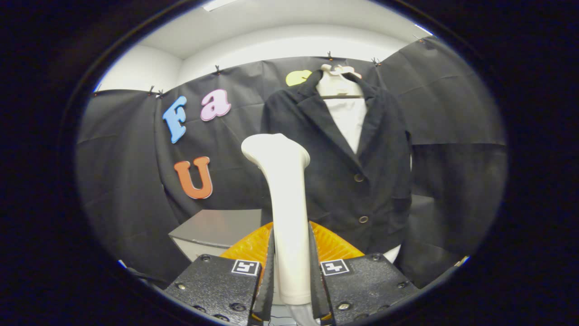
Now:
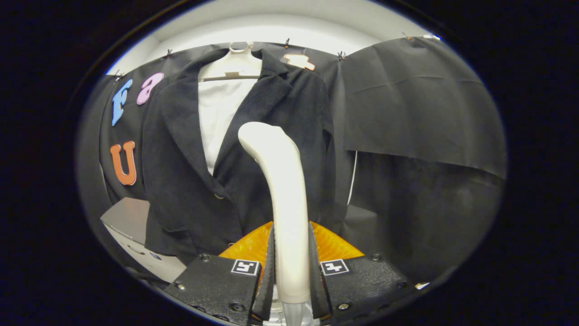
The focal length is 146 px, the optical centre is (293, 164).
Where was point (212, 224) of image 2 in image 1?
[357, 202]
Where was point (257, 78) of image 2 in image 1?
[362, 97]
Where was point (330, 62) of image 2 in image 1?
[370, 69]
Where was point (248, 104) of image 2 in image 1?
[369, 118]
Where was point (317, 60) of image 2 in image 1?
[360, 69]
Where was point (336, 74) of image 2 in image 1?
[378, 80]
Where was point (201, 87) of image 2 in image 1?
[328, 103]
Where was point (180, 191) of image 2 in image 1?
[335, 180]
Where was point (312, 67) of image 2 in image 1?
[359, 76]
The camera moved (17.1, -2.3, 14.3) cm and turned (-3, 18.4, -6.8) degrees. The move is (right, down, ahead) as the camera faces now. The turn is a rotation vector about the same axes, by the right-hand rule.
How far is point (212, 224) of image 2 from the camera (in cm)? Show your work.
Same point in image 1: (357, 202)
Lens distortion: too large to triangulate
Depth by eye ≈ 20.2 cm
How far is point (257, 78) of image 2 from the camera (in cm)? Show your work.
Same point in image 1: (362, 97)
Lens distortion: too large to triangulate
Depth by eye ≈ 22.9 cm
